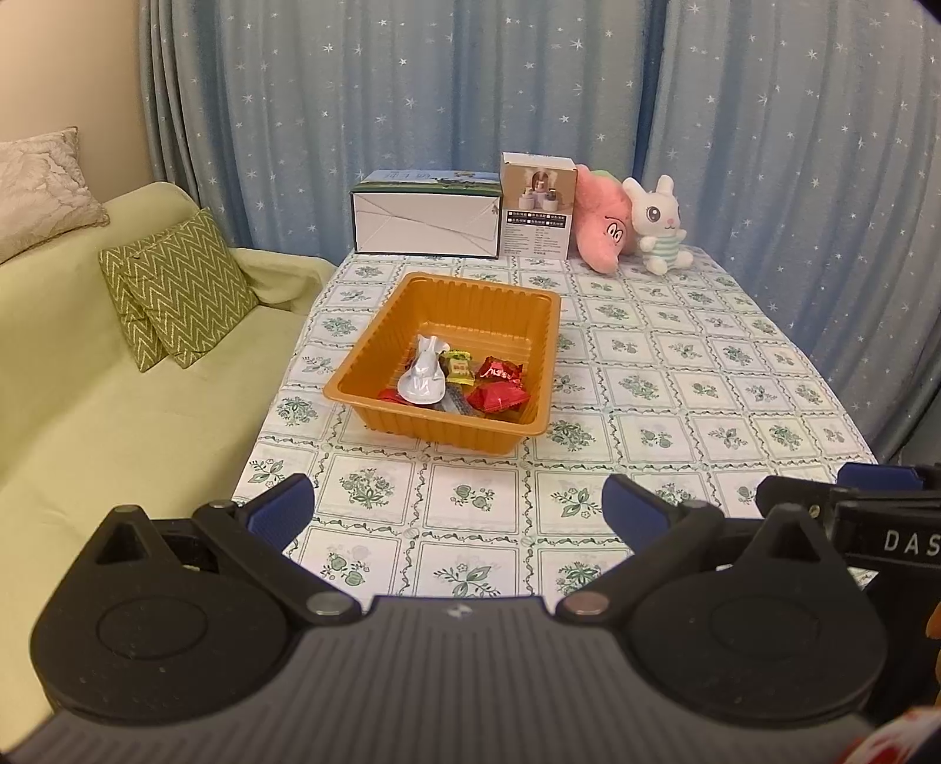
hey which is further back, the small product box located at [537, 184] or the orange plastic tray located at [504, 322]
the small product box

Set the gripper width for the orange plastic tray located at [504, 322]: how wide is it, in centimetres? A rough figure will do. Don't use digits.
twenty-one centimetres

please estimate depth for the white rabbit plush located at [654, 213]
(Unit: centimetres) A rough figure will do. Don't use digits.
seventy-two centimetres

